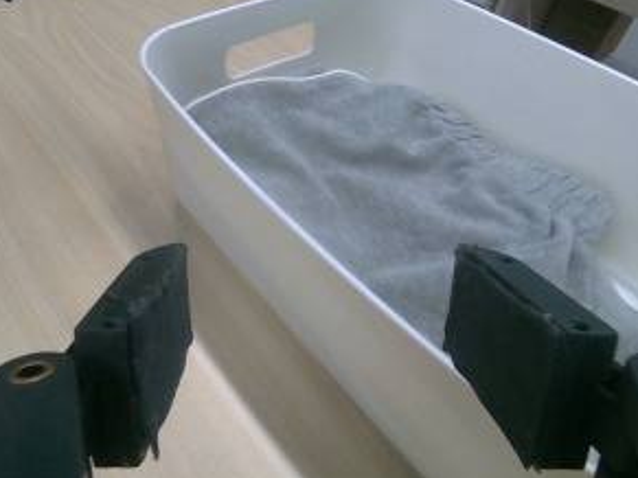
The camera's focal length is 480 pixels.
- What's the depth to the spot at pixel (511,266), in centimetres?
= 9.1
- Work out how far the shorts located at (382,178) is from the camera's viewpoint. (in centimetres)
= 27.3
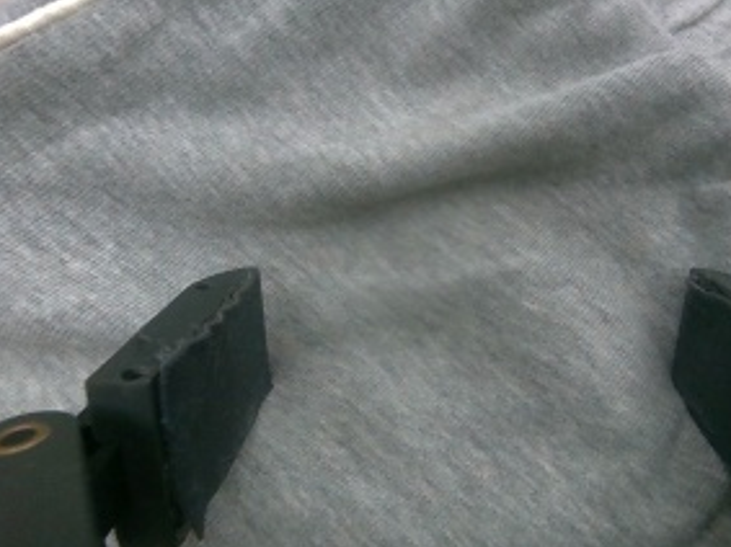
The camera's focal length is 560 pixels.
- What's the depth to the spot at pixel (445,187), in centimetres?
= 10.9
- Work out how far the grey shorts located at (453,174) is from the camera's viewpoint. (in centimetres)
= 10.6
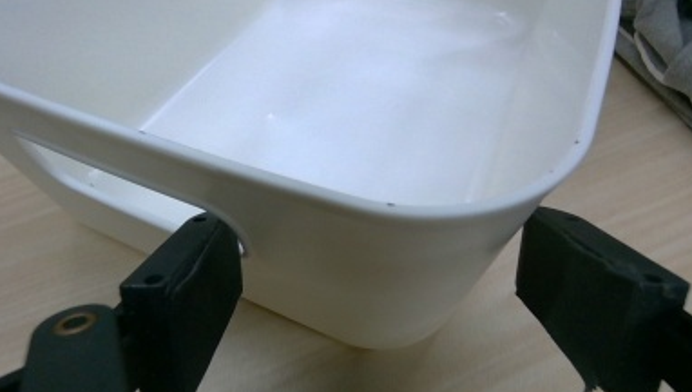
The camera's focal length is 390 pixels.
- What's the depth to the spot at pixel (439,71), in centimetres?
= 24.1
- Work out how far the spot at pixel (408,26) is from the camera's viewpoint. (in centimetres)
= 27.0
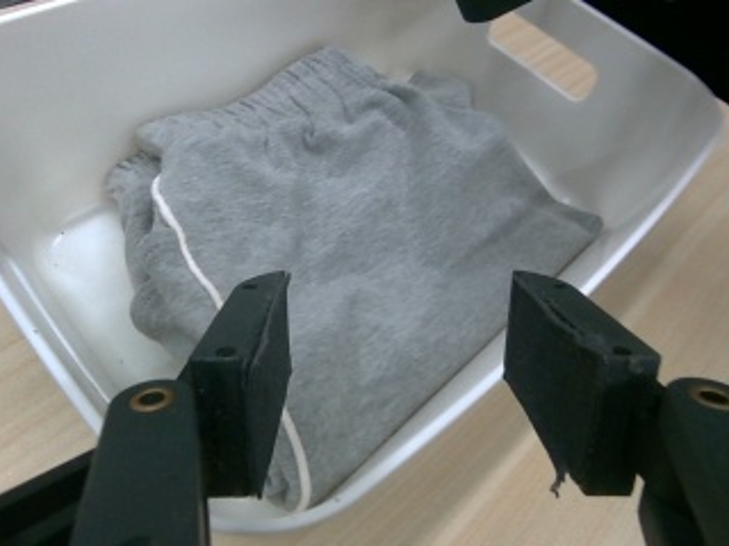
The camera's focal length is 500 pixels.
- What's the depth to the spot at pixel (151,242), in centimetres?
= 16.4
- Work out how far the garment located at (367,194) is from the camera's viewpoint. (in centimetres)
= 23.3
